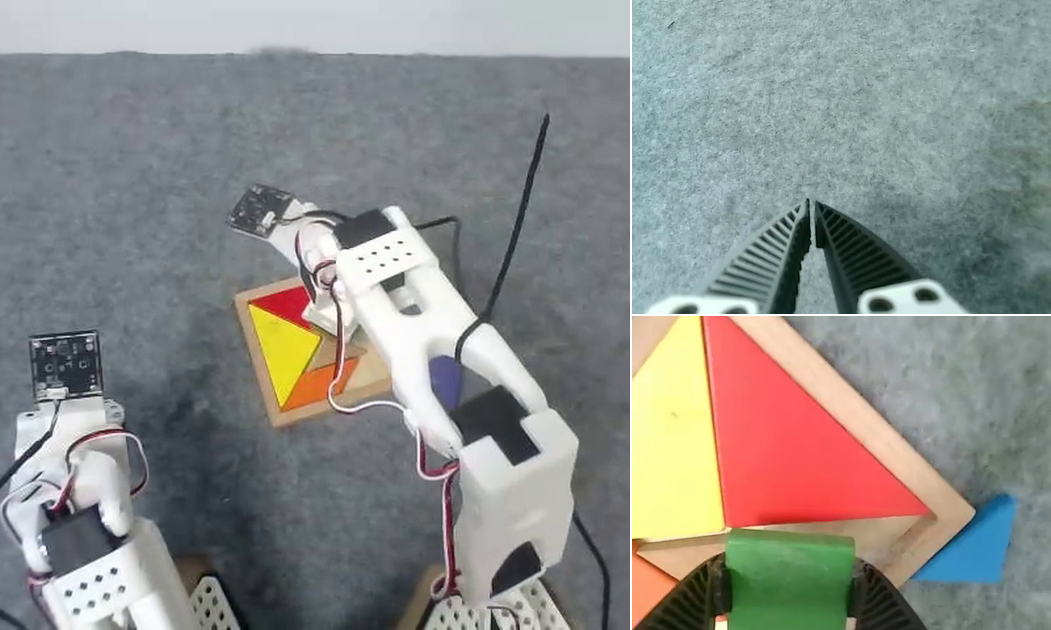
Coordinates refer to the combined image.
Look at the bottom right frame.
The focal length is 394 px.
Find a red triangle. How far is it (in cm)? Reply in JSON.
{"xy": [781, 438], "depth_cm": 12.3}
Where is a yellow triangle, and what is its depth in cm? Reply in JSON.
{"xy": [643, 455], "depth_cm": 12.1}
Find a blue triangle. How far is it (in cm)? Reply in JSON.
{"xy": [974, 542], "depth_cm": 14.0}
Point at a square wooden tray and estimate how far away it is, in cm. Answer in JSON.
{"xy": [862, 429], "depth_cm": 12.4}
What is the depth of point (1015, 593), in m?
0.158
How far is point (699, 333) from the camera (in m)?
0.112
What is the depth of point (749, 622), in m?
0.115
